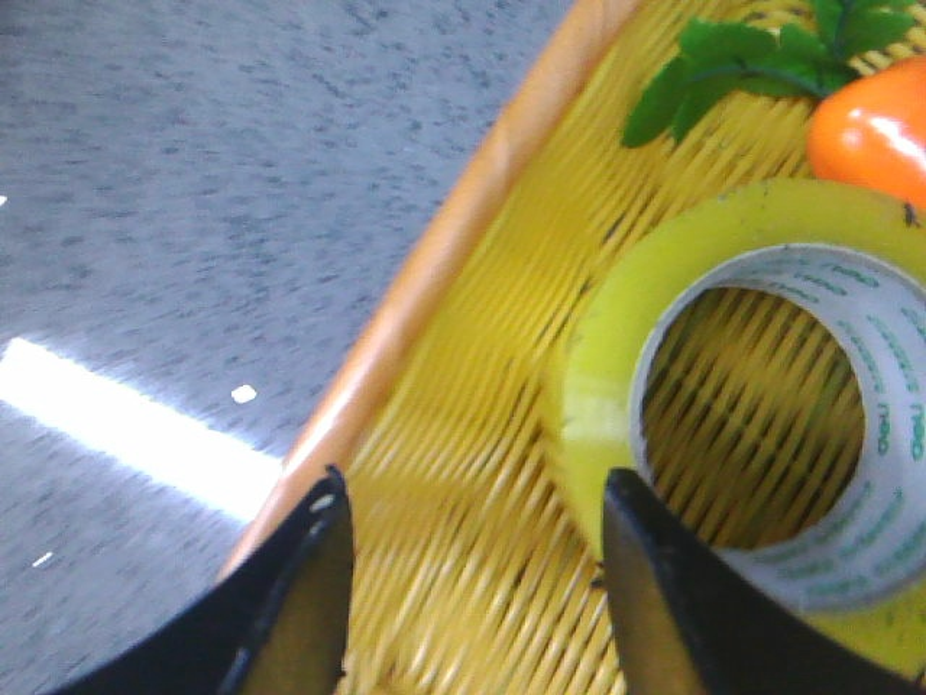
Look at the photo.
(1) Measured only along the gripper's pointing direction, how far away from the fingertips is the tape?
Solution: 6.2 cm
(2) What lateral offset separates the yellow basket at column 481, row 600 from the gripper's fingertips?
Solution: right by 0.4 cm
(3) Do we move right or left to line up with the tape?
Solution: right
(4) How far is it, along the gripper's heading, from the fingertips to the yellow basket?
Solution: 6.2 cm
